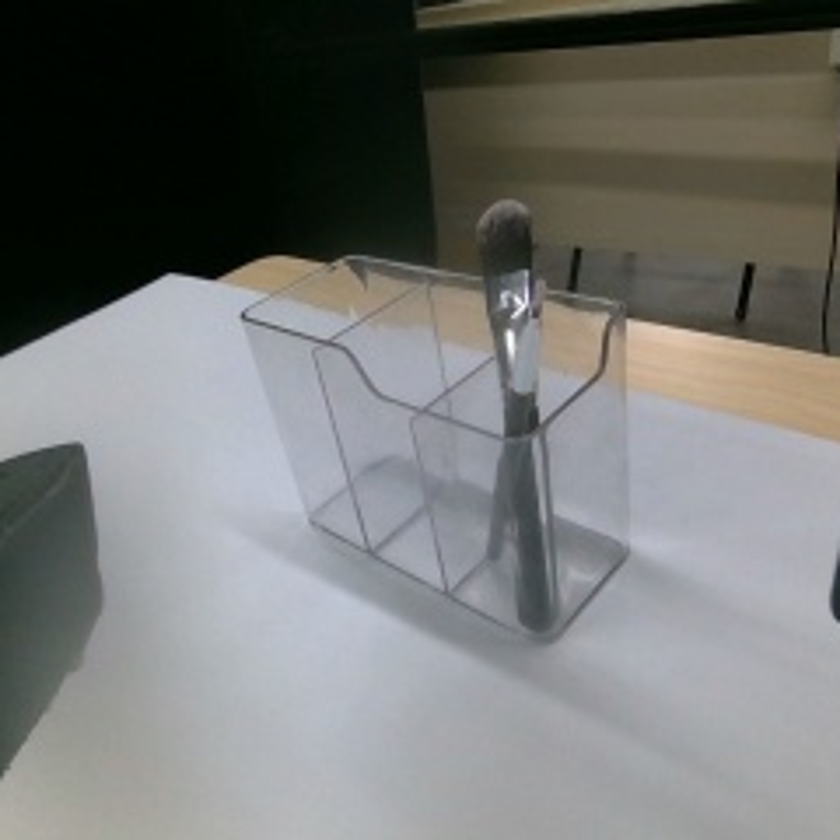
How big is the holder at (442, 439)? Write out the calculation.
Physical span ≈ 14.2 cm
Opposite edges: (412, 266), (549, 637)
Span in pixels = √((549 − 412)² + (637 − 266)²) = 395 px
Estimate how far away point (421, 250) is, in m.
1.422
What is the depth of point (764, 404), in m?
0.377
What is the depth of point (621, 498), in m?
0.260
